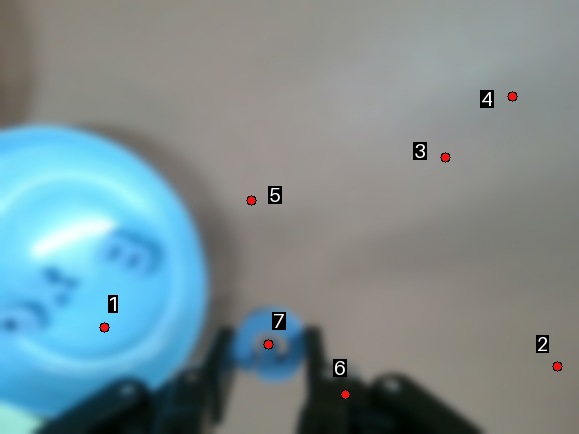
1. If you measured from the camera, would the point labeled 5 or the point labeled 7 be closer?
the point labeled 7
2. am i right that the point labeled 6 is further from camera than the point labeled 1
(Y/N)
N
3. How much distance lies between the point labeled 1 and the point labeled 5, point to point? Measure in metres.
0.143 m
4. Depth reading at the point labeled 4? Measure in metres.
0.229 m
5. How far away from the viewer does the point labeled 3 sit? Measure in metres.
0.236 m
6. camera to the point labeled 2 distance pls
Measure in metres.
0.256 m
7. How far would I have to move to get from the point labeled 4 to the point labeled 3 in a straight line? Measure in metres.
0.058 m
